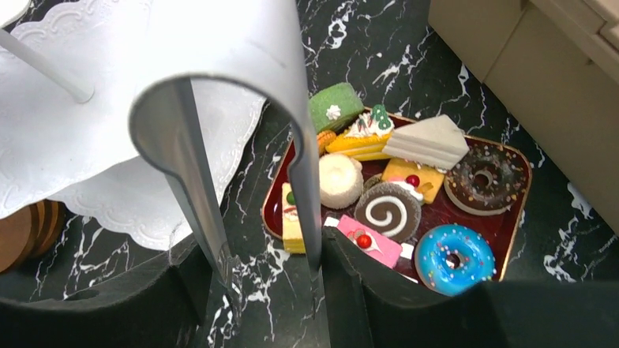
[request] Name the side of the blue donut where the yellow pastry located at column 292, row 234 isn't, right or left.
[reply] right
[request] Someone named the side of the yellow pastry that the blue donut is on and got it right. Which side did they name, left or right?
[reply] right
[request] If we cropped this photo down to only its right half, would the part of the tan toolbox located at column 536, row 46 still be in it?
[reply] yes
